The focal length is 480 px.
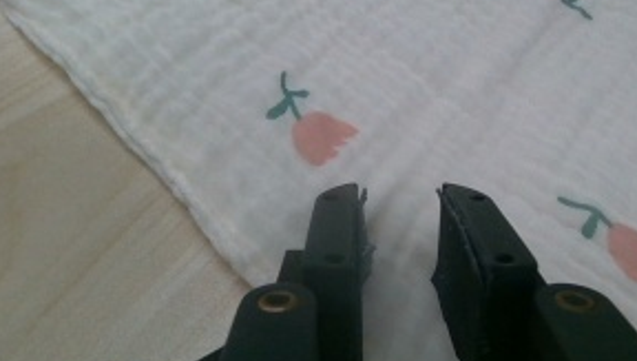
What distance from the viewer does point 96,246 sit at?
11.5 cm

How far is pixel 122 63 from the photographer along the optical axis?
14.1 centimetres

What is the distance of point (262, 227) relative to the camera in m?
0.118

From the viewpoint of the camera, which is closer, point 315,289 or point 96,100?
point 315,289

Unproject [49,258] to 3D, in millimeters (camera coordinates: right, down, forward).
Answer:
(-61, 18, 114)

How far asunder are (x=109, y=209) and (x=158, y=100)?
33 mm

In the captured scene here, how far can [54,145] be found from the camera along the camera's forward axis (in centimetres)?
12.8

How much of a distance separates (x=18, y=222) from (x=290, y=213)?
6.4 centimetres

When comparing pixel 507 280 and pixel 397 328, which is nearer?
pixel 507 280

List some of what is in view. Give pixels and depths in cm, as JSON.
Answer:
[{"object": "cloth", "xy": [549, 71], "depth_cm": 14.5}]

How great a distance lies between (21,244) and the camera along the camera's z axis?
11.5cm

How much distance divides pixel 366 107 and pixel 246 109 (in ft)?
0.109

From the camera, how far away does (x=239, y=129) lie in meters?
0.132

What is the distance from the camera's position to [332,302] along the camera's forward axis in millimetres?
72

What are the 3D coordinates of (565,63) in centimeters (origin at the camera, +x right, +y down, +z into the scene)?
(7.8, -3.7, 14.7)

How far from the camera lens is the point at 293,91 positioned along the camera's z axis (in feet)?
0.453

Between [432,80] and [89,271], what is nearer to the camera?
[89,271]
